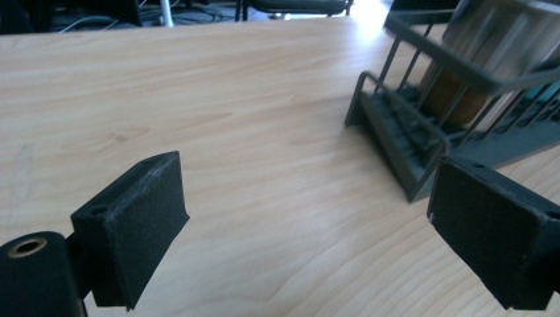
the blurred cup at pixel (499, 42) depth from viewpoint	0.17 m.
camera distance difference the surface at (105, 108) vs the surface at (252, 180)	0.03 m.
lens-to-surface at (167, 145) distance	0.23 m.
camera range to the surface at (365, 108)	0.24 m.
the surface at (456, 149) range from camera	0.23 m.
the surface at (311, 83) depth	0.32 m.
